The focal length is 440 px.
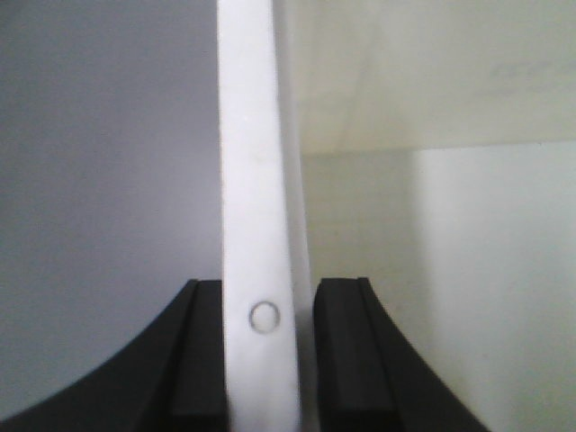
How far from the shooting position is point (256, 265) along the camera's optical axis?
94mm

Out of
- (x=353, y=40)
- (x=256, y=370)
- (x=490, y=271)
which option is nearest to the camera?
(x=256, y=370)

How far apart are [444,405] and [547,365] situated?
28.6cm

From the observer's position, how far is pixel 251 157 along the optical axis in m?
0.103

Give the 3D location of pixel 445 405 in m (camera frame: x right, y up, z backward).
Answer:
(0.027, -0.033, -0.071)

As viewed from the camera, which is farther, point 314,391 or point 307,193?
point 307,193

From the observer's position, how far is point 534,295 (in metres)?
0.307

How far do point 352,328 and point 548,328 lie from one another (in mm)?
279

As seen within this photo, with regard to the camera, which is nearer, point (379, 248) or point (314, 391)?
point (314, 391)

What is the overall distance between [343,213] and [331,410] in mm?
260

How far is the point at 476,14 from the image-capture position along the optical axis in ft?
0.631

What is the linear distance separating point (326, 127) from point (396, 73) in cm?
6.9

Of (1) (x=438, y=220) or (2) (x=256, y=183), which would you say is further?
(1) (x=438, y=220)

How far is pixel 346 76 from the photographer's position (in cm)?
23.7

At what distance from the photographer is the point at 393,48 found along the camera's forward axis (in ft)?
0.704

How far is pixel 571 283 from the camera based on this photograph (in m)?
0.312

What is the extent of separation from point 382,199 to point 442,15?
0.526 feet

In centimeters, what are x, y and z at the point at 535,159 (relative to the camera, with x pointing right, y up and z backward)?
(19.6, 2.8, -34.0)

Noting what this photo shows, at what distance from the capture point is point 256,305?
0.297 feet

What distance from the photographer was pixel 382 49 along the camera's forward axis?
21.5cm

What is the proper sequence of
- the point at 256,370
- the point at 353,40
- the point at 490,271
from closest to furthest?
the point at 256,370
the point at 353,40
the point at 490,271

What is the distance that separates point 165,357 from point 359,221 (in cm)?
26.1

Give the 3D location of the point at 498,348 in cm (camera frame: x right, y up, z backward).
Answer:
(14.5, -10.0, -29.4)
